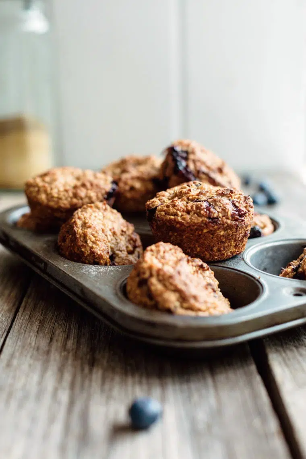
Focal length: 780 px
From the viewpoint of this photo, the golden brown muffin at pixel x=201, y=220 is 17.2 inches away.
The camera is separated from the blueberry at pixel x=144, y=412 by 13.7 inches.
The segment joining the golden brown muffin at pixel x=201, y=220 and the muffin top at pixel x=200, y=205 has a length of 0.4 inches.
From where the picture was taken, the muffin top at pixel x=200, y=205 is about 17.4 inches away.
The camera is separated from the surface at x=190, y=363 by 15.2 inches.
